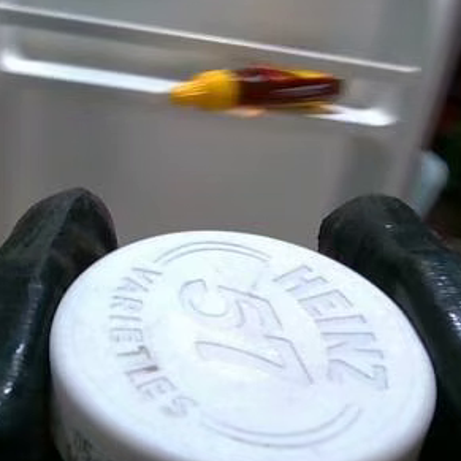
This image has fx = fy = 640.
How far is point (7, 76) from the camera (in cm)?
50.9
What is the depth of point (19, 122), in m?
0.533
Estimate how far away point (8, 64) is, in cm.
50.7
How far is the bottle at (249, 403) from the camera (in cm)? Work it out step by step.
Physical span ≈ 3.6 cm
Opposite edges: (54, 403), (434, 403)
Span in pixels = 434 - 54 = 380 px
Depth = focal length · physical span / span in pixels = 640 · 3.6 / 380 = 6.1 cm
